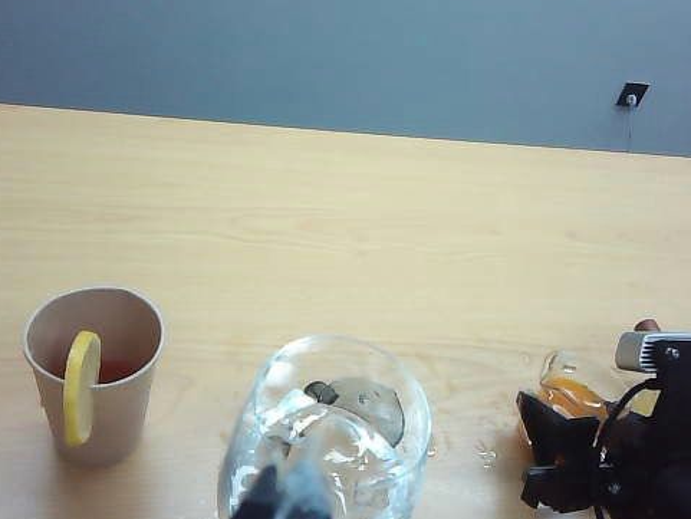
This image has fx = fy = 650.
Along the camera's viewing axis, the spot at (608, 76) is 212.8 cm out.
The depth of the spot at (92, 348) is 34.1 cm.
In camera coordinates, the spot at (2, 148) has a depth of 62.6 cm.
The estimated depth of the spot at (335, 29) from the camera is 174.6 cm.
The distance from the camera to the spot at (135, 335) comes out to 40.6 cm.
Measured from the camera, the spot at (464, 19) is 184.6 cm away.
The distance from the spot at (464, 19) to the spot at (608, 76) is 60.0 cm.
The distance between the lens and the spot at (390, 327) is 55.2 cm.
